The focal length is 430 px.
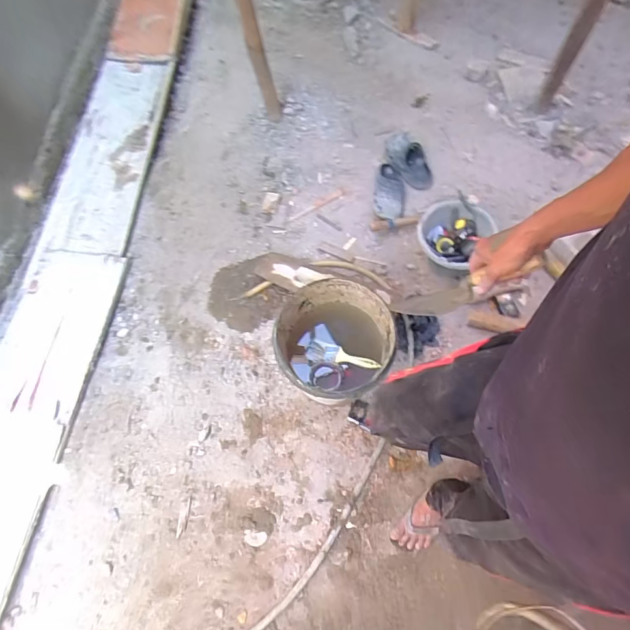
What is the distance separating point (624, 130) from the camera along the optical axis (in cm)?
155.5

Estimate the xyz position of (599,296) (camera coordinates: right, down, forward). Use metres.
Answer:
(0.170, -0.011, 0.252)

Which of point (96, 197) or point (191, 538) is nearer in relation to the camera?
point (191, 538)

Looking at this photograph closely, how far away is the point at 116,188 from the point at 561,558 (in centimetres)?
182.5

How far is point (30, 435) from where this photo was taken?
132.3cm

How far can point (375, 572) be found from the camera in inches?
45.00

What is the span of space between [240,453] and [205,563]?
1.013ft

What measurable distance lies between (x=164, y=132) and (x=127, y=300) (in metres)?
0.804

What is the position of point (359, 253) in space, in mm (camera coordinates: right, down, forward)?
(161, -220, 1563)

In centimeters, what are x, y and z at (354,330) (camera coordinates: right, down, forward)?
(12.8, 5.2, 137.4)

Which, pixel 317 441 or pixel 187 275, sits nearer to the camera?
pixel 317 441

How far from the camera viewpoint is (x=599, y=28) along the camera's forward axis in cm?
158.7

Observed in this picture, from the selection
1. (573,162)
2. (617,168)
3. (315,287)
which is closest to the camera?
(617,168)

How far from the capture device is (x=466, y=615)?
3.520ft

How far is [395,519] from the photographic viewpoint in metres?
1.193

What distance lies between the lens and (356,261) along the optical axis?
153.5cm

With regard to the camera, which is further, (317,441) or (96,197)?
(96,197)

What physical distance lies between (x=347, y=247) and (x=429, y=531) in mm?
961

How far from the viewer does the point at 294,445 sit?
1300 mm

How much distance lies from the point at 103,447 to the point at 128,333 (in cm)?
37.8

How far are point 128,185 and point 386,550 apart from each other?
5.221 feet

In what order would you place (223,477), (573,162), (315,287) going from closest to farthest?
(315,287)
(223,477)
(573,162)

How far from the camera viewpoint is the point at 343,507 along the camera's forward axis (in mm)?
1222
